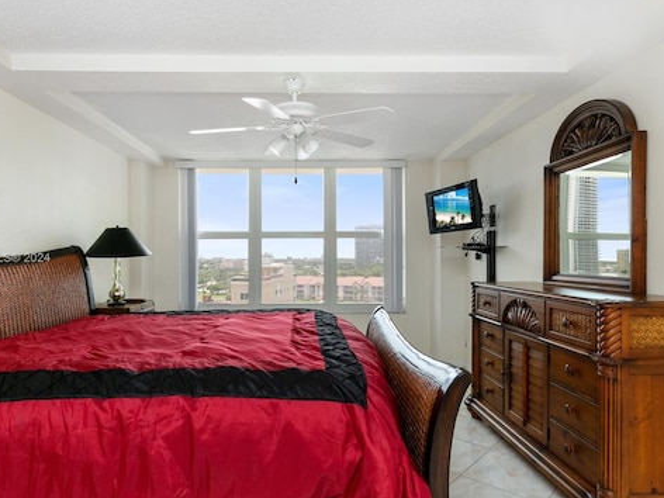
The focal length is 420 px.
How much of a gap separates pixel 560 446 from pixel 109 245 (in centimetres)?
365

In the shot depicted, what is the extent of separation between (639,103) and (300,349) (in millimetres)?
2304

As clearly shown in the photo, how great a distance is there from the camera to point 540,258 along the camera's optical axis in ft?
10.9

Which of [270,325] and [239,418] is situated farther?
[270,325]

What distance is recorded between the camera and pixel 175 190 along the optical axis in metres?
5.07

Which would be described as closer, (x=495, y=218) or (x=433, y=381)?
(x=433, y=381)

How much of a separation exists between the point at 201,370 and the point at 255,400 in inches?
10.7

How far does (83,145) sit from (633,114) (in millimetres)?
4231

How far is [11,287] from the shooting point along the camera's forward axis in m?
2.60

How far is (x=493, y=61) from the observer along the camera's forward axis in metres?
2.57

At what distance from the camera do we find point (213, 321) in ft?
9.33

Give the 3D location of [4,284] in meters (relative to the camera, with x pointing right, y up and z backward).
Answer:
(-2.05, -0.23, -2.55)

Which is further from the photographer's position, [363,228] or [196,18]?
[363,228]

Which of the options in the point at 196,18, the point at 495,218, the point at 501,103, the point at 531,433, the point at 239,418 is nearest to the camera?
the point at 239,418

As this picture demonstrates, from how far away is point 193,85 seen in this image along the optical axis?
2651 mm

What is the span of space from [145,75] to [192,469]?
221cm

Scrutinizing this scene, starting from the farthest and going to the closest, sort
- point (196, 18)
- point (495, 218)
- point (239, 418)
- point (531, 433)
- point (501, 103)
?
point (495, 218) > point (501, 103) > point (531, 433) > point (196, 18) > point (239, 418)

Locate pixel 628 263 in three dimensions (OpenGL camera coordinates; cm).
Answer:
(169, -9, -243)

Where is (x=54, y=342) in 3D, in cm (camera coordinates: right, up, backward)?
(-150, -51, -219)

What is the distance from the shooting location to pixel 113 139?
3936 millimetres

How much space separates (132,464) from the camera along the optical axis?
146 centimetres

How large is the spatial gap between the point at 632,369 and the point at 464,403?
6.37 feet

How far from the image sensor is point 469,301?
481 cm
